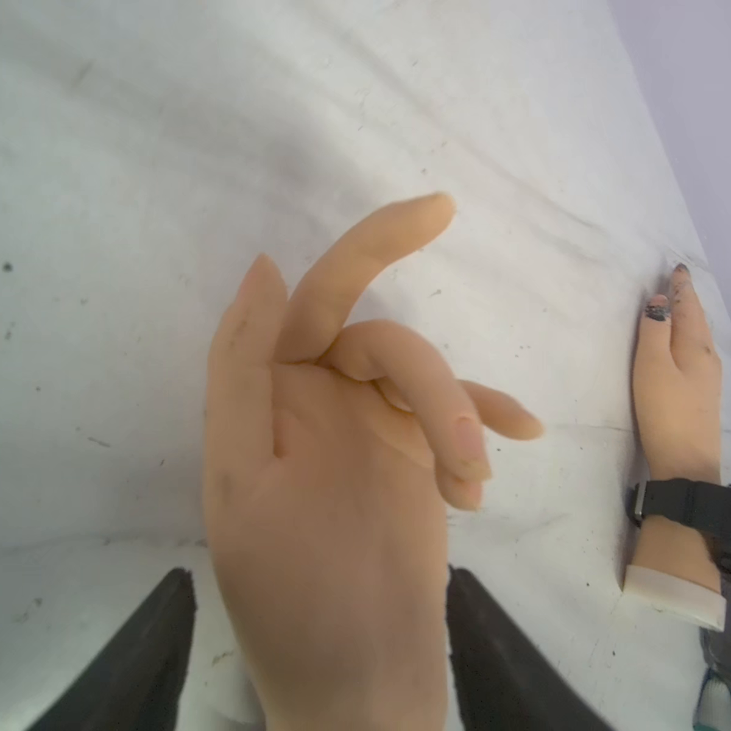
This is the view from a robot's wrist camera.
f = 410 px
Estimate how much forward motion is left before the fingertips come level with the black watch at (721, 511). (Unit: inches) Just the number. 4.5
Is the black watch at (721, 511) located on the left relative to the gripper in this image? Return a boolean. false
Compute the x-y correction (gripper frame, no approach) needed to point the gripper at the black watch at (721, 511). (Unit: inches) right 9.2, down 3.7
